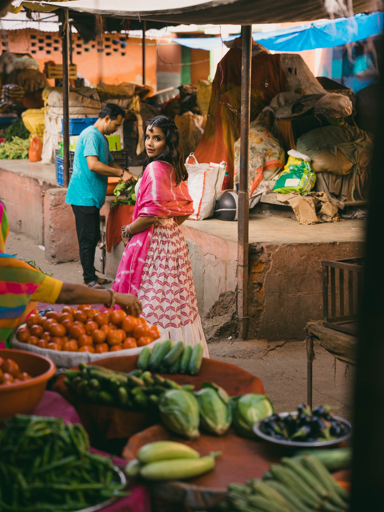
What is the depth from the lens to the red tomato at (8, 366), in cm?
215.6
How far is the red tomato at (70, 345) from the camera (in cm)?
256.1
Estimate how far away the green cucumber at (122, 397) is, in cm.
209.6
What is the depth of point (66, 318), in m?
2.77
